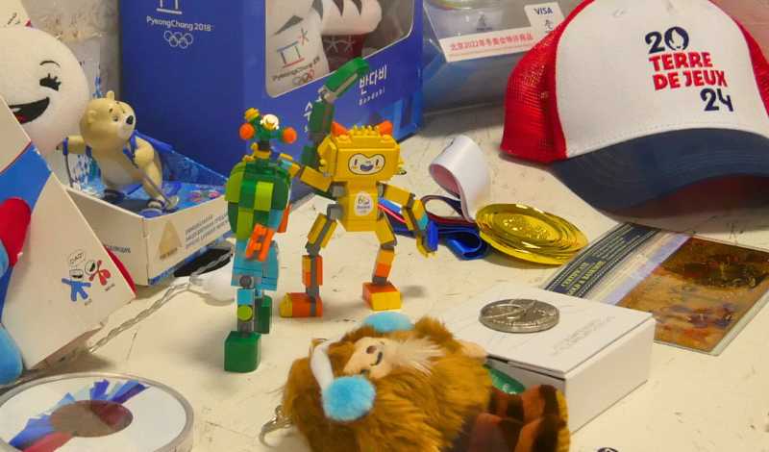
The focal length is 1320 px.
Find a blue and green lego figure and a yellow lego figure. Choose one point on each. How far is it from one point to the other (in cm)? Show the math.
Blue and green lego figure: pixel (257, 234), depth ~ 54.7 cm
Yellow lego figure: pixel (359, 213), depth ~ 61.2 cm
Difference across the image ~ 4.2 cm
Depth difference = 61.2 - 54.7 = 6.5 cm
Total distance = sqrt(difference across the image**2 + depth difference**2) = sqrt(4.2**2 + 6.5**2) = 7.7 cm
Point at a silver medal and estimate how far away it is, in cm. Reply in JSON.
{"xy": [519, 315], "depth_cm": 56.0}
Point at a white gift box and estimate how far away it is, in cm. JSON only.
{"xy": [566, 348], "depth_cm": 53.6}
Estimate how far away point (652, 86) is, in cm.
75.3
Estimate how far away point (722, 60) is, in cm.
75.9
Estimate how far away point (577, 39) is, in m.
0.787
